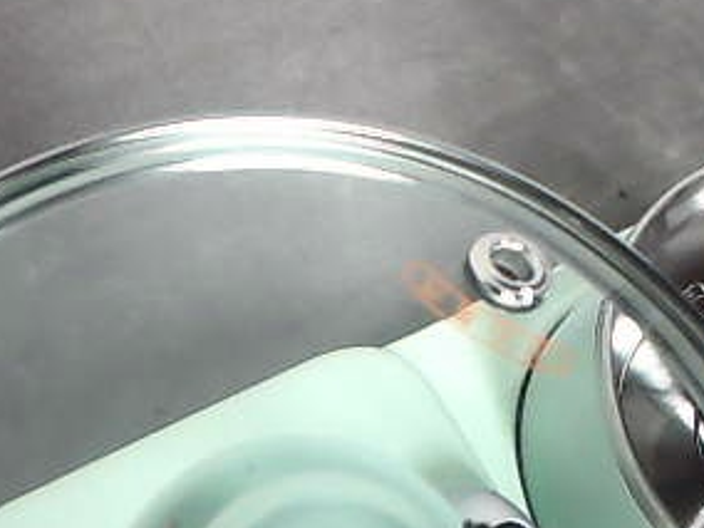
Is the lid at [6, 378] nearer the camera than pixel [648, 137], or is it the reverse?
the lid at [6, 378]

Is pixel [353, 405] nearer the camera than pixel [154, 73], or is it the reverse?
pixel [353, 405]

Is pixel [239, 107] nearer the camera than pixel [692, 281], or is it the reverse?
pixel [692, 281]

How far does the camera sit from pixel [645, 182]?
around 50.9 centimetres

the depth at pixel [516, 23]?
around 53.7 centimetres

